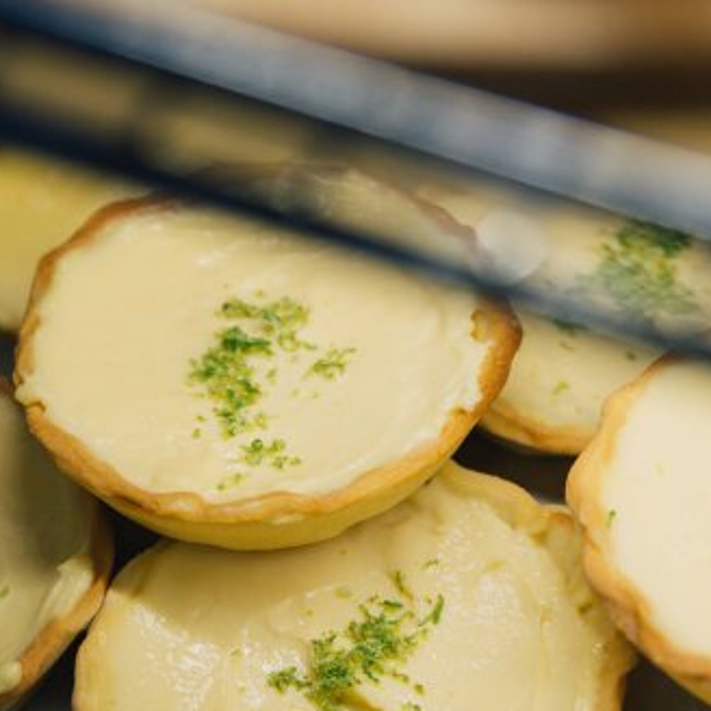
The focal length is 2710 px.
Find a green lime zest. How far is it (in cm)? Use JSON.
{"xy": [363, 657], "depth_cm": 41.1}
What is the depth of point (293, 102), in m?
0.28
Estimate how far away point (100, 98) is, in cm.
28.5
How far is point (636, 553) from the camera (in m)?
0.40
